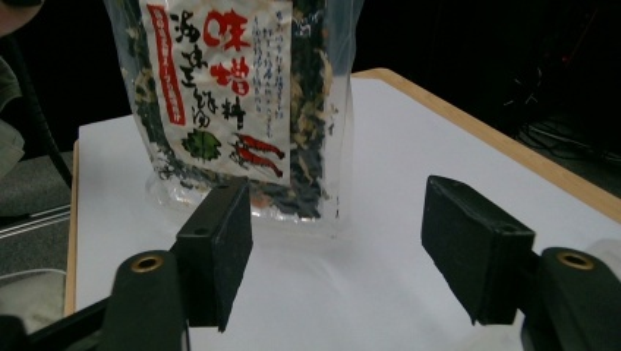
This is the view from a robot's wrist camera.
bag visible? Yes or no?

yes

